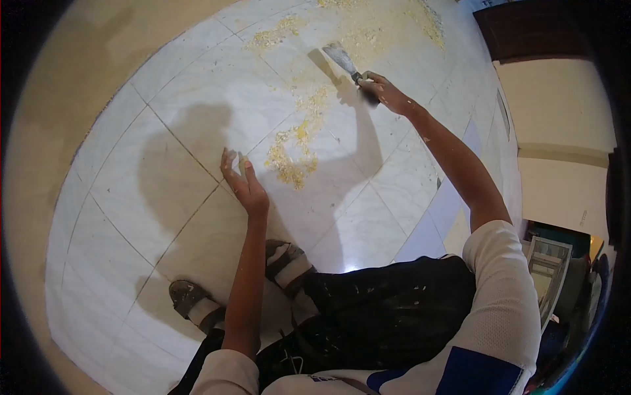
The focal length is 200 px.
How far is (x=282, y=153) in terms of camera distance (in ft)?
1.61

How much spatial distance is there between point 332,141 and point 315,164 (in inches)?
3.30

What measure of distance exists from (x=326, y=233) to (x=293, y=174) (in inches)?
7.46

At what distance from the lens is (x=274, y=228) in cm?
51.0

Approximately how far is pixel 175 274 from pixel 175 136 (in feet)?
1.13

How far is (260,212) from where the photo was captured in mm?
403

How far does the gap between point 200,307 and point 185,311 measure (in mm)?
47

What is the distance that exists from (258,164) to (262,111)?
0.440 feet

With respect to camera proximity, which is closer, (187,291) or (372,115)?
(187,291)

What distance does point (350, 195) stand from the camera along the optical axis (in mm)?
580

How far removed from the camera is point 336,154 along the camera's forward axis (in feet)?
1.80

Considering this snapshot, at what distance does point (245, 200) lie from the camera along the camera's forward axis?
15.60 inches

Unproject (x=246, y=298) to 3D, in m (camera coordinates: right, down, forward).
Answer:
(-0.132, 0.195, 0.350)

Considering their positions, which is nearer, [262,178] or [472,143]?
[262,178]

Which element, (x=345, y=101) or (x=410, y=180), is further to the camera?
(x=410, y=180)

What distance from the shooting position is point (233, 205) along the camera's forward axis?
17.77 inches

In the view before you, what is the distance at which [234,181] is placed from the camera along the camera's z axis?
1.276 feet

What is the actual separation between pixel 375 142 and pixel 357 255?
1.186 ft

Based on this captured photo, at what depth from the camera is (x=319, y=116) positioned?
0.52 metres

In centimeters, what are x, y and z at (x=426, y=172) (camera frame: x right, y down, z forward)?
(44.9, -10.5, 70.8)

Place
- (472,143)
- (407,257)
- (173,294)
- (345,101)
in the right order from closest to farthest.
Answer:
(173,294) < (345,101) < (407,257) < (472,143)

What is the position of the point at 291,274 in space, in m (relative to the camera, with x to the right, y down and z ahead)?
(-0.055, 0.190, 0.488)

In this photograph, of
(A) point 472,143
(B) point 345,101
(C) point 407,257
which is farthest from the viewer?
(A) point 472,143
